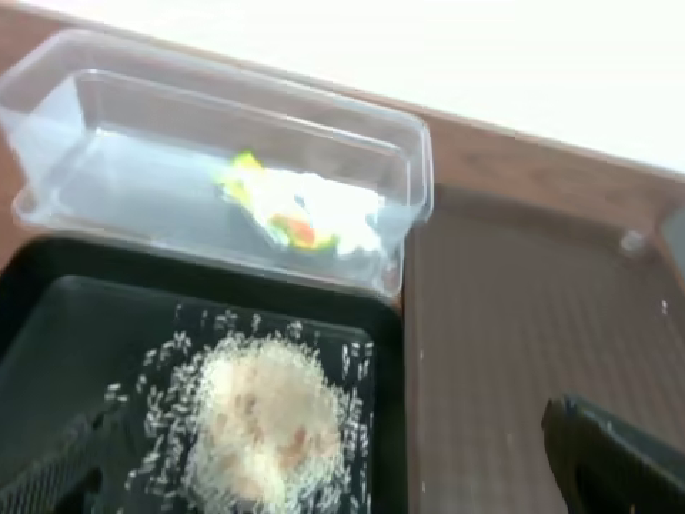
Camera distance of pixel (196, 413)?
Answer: 11.8 inches
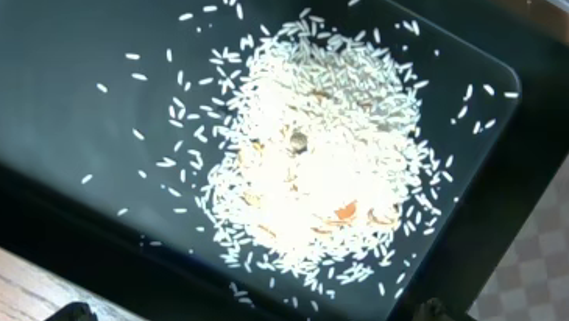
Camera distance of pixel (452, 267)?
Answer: 10.0 inches
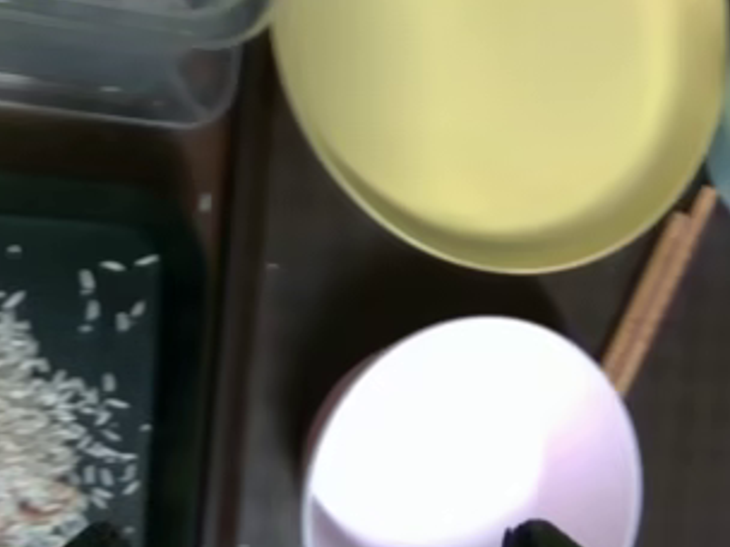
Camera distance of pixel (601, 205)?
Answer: 12.4 inches
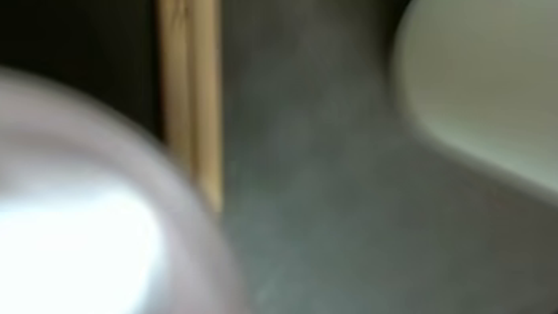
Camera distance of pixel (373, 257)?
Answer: 7.0 inches
